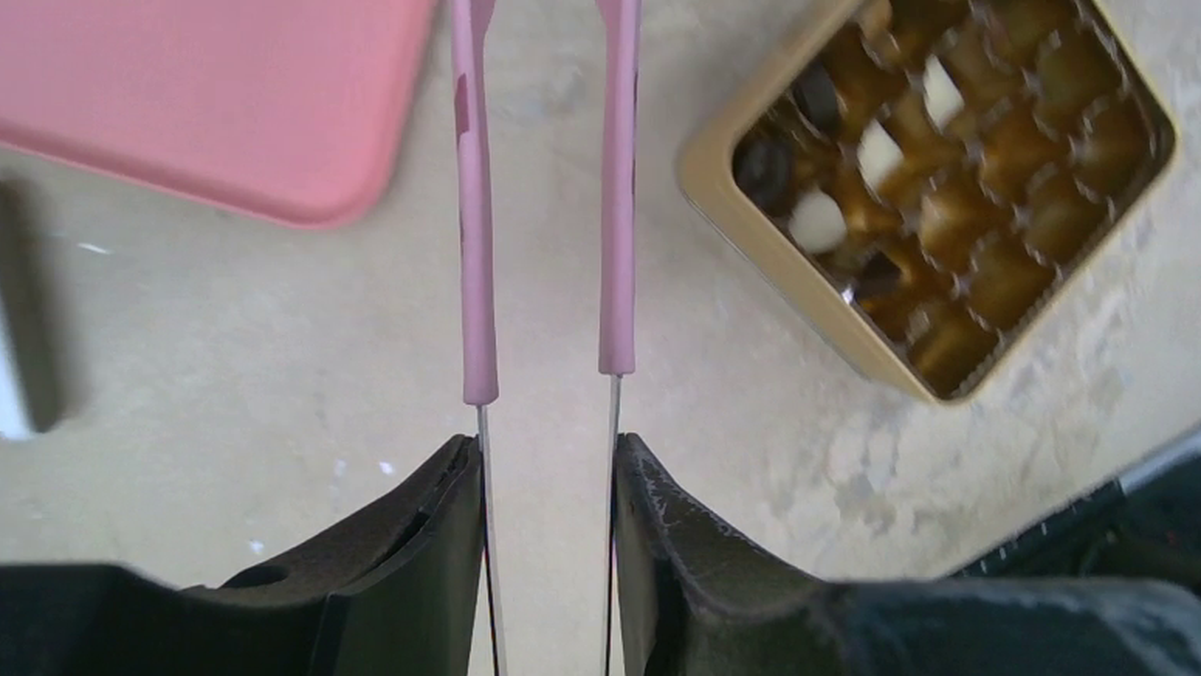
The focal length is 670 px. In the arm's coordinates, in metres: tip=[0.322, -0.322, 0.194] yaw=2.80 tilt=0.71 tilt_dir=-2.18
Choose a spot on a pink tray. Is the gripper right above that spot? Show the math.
Pink tray: pixel (199, 73)
Going straight down, the gripper lands at: (482, 333)
Error right in the picture ≈ -0.116 m
Error up in the picture ≈ 0.113 m
Picture right, in the arm's axes = (cos(yaw), sin(yaw)) = (cos(2.80), sin(2.80)) = (-0.942, 0.335)
Picture up, in the arm's axes = (-sin(yaw), cos(yaw)) = (-0.335, -0.942)
Move = error right · picture right + error up · picture up = -0.116 · (-0.942, 0.335) + 0.113 · (-0.335, -0.942) = (0.071, -0.145) m
Target = tip + move = (0.322, -0.322) + (0.071, -0.145) = (0.393, -0.467) m
Length of the move = √(0.071² + (-0.145)²) = 0.161 m
Lined up (within 0.02 m)? 0.161 ≥ 0.02, so no
